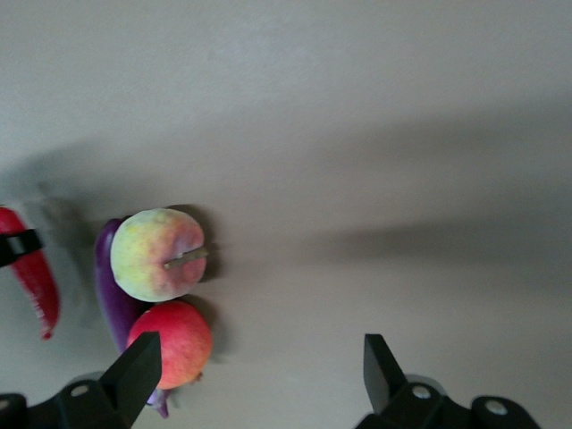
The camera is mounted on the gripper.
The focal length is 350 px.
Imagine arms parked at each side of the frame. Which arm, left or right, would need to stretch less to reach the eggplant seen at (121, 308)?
Left
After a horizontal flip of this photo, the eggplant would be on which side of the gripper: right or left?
Right
